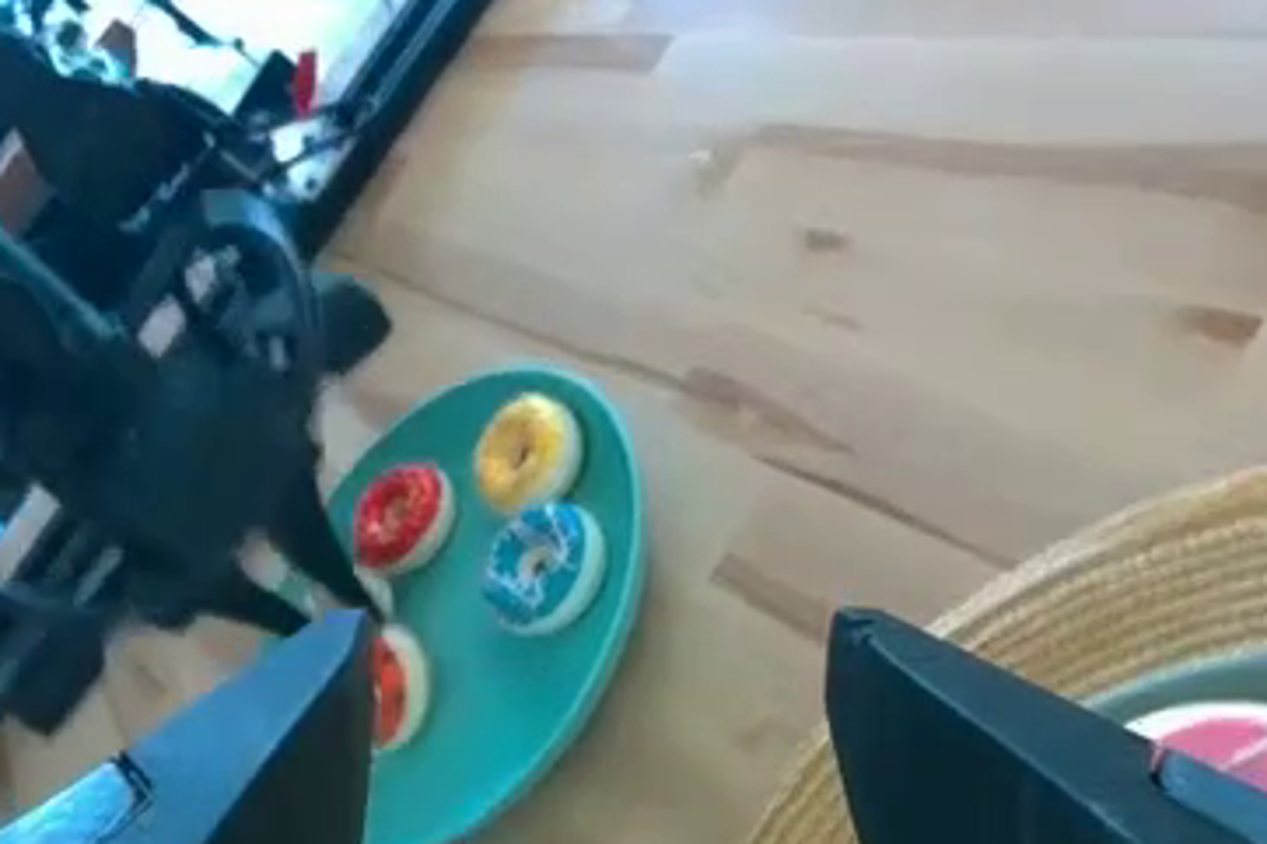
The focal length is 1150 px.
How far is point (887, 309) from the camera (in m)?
0.377
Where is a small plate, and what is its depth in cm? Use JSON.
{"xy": [516, 681], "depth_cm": 40.1}
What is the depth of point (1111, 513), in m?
0.294
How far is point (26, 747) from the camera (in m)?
0.646
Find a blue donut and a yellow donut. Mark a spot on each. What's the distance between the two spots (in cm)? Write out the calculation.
Blue donut: pixel (547, 548), depth ~ 40.2 cm
Yellow donut: pixel (533, 436), depth ~ 43.3 cm
Offset in the image plane ~ 4.1 cm
Depth offset = 43.3 - 40.2 = 3.1 cm
Total distance = sqrt(offset in the image plane**2 + depth offset**2) = sqrt(4.1**2 + 3.1**2) = 5.1 cm
